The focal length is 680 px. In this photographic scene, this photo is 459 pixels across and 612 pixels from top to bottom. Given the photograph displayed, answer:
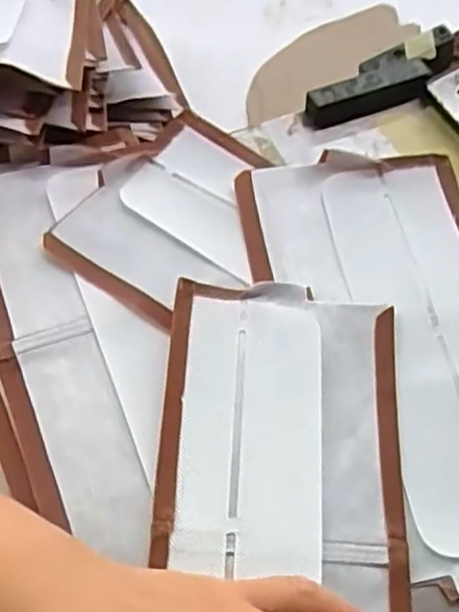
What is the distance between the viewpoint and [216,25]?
0.703 meters

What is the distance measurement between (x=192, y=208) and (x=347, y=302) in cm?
10.1

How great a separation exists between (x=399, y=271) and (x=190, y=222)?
113 mm

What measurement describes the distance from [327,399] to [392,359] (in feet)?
0.133

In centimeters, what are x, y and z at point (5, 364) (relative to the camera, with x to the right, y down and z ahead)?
(-10.4, 2.8, 31.6)

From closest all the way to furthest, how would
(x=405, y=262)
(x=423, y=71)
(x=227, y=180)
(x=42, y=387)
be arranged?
(x=42, y=387)
(x=405, y=262)
(x=227, y=180)
(x=423, y=71)

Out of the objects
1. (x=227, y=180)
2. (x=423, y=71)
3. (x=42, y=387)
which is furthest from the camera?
(x=423, y=71)

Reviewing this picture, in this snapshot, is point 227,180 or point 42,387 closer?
point 42,387

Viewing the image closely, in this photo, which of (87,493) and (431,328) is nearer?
(87,493)

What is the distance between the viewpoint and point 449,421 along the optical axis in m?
0.302

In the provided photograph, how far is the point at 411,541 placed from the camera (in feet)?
0.888

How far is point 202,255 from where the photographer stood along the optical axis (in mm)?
354

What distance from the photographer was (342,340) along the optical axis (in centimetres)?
32.1

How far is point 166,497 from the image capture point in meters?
0.275

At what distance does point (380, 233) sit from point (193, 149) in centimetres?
11.8

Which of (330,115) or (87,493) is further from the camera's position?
(330,115)

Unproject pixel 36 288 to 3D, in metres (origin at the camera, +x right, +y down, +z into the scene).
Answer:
(-0.096, -0.008, 0.342)

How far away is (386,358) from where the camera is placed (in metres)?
0.318

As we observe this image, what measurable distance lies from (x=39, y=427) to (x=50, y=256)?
92 millimetres

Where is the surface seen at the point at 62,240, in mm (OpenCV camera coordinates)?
(-85, -32, 354)

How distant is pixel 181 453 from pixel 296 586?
0.076m

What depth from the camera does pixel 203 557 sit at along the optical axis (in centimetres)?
26.4

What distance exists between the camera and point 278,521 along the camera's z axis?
271 millimetres
